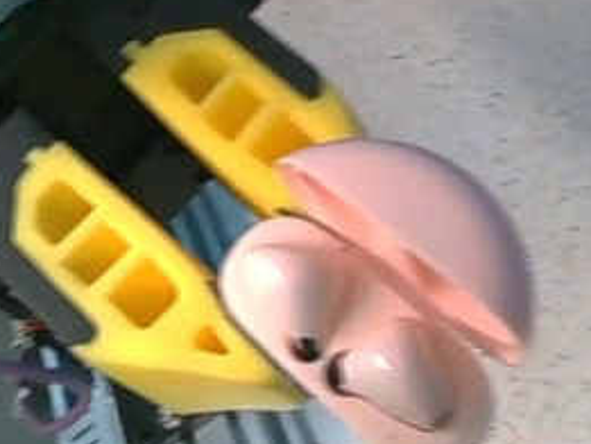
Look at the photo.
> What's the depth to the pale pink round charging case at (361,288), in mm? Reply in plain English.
From where the picture was taken, the pale pink round charging case at (361,288) is about 138 millimeters away.
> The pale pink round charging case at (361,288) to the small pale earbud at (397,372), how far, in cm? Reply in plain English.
Measured in 3D, the distance from the pale pink round charging case at (361,288) to the small pale earbud at (397,372) is 1.5 centimeters.
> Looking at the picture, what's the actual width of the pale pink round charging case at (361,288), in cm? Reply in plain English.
The pale pink round charging case at (361,288) measures 4.5 centimeters across.
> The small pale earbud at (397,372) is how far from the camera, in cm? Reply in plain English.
The camera is separated from the small pale earbud at (397,372) by 12.7 centimeters.
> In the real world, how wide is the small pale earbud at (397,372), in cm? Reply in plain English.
To fit around the small pale earbud at (397,372), the fingers should spread 1.5 centimeters.
